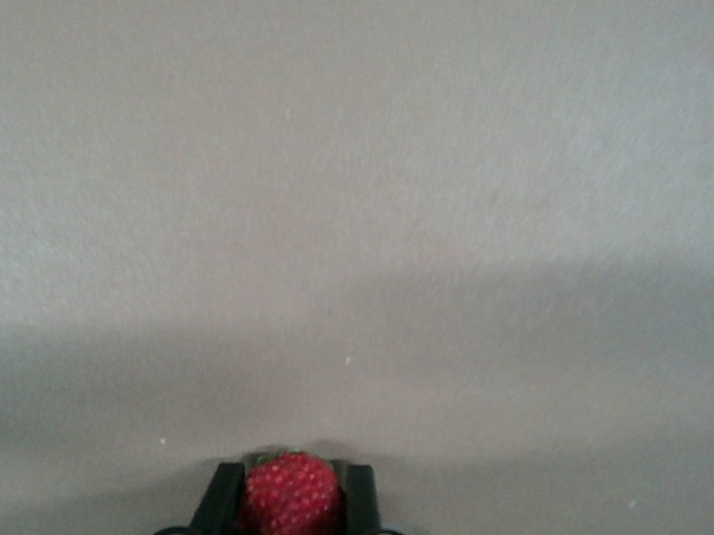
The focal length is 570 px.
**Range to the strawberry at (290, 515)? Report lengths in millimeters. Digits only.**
134

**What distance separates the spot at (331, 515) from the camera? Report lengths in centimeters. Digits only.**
13.8

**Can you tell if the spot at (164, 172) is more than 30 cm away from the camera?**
No.

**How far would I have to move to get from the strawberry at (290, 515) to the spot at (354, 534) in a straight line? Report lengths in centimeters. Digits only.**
1.9

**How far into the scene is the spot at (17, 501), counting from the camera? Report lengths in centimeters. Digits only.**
15.2

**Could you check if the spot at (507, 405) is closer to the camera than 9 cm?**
No.

